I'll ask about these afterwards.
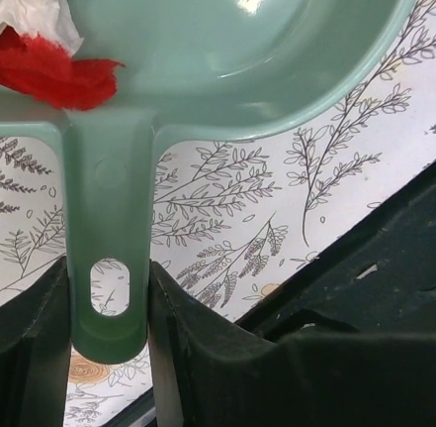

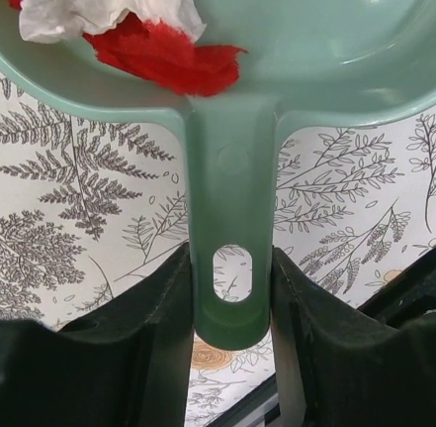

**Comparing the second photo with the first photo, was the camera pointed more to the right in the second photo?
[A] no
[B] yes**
A

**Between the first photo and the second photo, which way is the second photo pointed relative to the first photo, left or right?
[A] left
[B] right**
A

